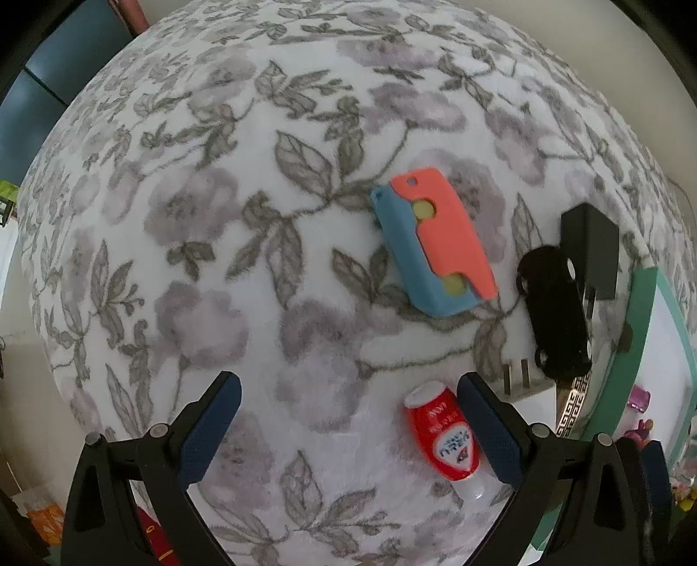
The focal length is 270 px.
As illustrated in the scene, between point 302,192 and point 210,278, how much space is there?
0.069 metres

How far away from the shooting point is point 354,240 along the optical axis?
134mm

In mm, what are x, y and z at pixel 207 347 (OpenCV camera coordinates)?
(-75, 26, 129)

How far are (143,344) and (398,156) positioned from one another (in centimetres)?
19.3

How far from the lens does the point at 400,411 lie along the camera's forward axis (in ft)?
0.410

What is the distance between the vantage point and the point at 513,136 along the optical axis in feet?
0.459

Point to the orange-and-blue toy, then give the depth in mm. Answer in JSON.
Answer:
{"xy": [431, 243], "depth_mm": 114}

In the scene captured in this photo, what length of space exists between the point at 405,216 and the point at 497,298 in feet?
0.223

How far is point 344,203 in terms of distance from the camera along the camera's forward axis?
13.6cm

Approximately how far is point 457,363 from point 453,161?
0.118 meters

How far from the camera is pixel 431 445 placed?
4.15 inches

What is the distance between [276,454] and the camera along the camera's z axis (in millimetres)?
123

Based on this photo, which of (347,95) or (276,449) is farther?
(347,95)

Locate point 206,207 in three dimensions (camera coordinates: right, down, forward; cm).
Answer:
(-8.4, -5.5, 13.8)

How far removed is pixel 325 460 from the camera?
0.402 ft

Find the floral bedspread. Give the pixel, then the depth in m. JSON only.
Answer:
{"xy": [244, 243], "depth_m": 0.134}

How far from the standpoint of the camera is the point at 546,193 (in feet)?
0.446

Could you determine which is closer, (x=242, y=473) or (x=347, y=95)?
(x=242, y=473)
